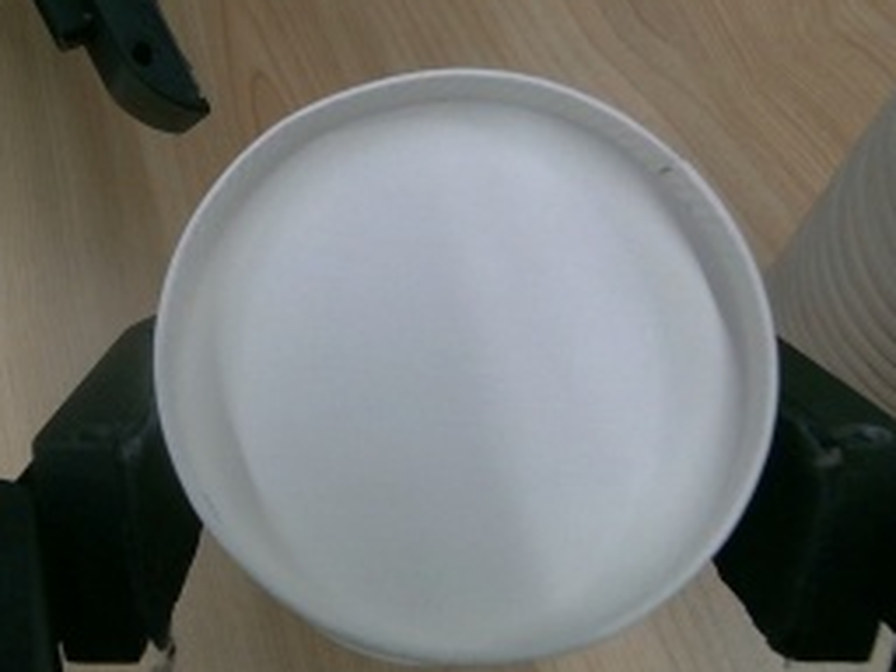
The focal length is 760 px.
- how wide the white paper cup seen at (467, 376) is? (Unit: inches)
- Approximately 2.3 in.
